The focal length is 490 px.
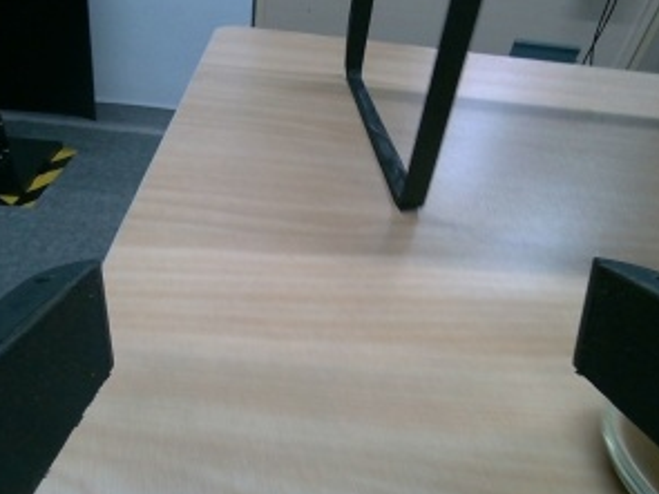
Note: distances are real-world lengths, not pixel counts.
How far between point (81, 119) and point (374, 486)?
173.1 cm

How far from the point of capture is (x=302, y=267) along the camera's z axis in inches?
7.14

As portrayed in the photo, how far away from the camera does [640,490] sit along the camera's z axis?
127mm

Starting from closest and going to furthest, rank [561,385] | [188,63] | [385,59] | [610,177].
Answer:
[561,385] → [610,177] → [385,59] → [188,63]

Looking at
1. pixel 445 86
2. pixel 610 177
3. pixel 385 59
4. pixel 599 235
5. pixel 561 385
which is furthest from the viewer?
pixel 385 59

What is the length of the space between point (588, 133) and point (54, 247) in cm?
107.9

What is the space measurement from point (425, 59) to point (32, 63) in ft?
3.804

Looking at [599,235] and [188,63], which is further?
[188,63]

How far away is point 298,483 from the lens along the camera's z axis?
115mm

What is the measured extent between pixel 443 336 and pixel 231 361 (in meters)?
0.072

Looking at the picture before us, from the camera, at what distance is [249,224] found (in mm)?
199

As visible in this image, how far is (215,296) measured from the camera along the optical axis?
0.528ft

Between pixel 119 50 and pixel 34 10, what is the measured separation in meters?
0.293

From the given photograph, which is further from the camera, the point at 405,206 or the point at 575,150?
the point at 575,150

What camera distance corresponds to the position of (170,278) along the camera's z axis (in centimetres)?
16.5

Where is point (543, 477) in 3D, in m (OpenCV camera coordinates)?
(0.055, 0.059, 0.129)

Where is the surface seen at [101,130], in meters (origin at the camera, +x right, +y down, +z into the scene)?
(-0.752, -0.384, 1.538)

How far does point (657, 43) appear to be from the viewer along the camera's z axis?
1.512 meters

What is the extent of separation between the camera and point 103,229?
3.752 feet

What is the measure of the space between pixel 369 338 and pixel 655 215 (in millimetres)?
194

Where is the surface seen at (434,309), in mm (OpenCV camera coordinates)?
(37, 22, 176)

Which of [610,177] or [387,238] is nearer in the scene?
[387,238]

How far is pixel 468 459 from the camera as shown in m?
0.130
